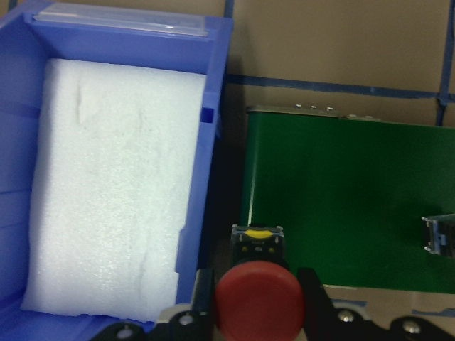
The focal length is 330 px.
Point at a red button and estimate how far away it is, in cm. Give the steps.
Pixel: (258, 294)
Edge pixels: (216, 300), (303, 300)
Size in pixels = 303 - 216 = 87 px
Real size ~ 3.8 cm
Distance from the camera = focal length * real size / size in pixels = 330 * 3.8 / 87 = 14.4 cm
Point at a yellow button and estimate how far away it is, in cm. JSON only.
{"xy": [258, 234], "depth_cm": 18.4}
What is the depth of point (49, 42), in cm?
31.9
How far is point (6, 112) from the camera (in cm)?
30.4
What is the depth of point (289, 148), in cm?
28.6
